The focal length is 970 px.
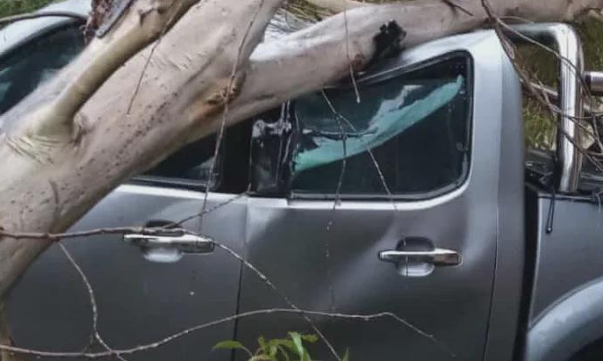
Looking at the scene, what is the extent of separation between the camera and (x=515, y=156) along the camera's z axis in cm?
329

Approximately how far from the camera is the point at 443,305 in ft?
10.6

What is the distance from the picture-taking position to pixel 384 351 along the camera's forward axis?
10.8 feet

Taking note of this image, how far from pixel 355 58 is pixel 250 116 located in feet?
2.22

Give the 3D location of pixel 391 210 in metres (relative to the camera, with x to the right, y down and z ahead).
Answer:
(0.30, 0.10, 3.23)

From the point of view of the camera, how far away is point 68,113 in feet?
5.84

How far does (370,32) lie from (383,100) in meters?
0.29

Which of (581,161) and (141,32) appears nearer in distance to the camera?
(141,32)

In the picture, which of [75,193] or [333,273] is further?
[333,273]

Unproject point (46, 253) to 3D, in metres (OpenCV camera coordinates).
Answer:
(-0.80, 0.23, 3.06)

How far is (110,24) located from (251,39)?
12.1 inches

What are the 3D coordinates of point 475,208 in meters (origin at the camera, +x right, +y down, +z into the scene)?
(0.58, 0.09, 3.25)

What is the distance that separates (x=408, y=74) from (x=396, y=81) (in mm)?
49

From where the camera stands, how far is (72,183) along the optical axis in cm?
187

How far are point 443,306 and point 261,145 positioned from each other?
0.81 metres

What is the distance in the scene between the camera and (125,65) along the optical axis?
198cm

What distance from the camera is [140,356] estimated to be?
3170 mm

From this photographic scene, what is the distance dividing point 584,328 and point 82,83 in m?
2.16

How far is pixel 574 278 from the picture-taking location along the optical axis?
3.31 meters

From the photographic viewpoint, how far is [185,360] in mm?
3213

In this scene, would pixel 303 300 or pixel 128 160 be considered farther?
pixel 303 300
